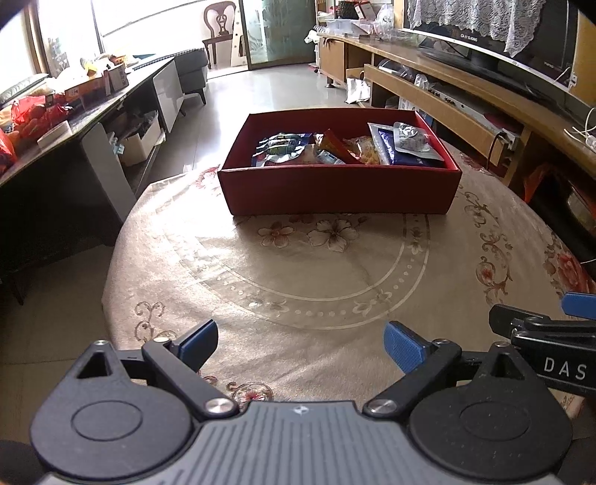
Quick one: depth of the red packet at x=335, y=146, in cm? ~30.4 centimetres
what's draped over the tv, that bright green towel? it's not a bright green towel, it's a pale lacy cloth draped over the tv.
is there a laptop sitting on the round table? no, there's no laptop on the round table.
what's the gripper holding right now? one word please nothing
